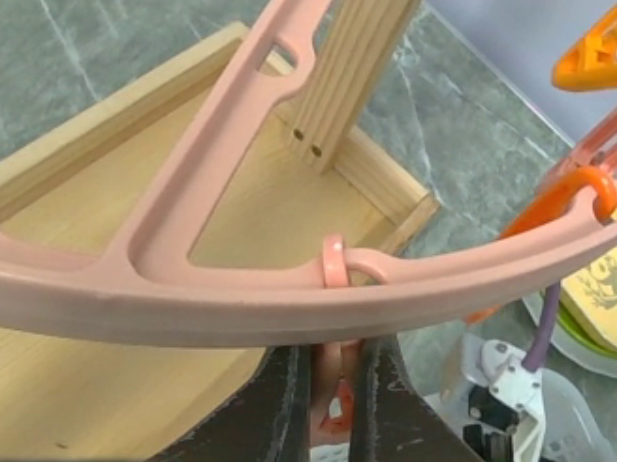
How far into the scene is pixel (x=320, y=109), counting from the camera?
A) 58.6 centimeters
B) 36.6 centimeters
A)
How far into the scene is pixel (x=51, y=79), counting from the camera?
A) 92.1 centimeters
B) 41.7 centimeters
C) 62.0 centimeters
C)
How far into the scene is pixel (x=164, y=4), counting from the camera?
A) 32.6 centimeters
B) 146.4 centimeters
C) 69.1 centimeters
C)
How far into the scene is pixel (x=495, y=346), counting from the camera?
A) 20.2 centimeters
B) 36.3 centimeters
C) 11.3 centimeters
B)
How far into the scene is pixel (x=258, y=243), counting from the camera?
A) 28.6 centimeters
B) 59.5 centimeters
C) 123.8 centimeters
B)
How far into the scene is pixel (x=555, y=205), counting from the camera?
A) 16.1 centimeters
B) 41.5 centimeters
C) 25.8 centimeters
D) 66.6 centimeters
A)
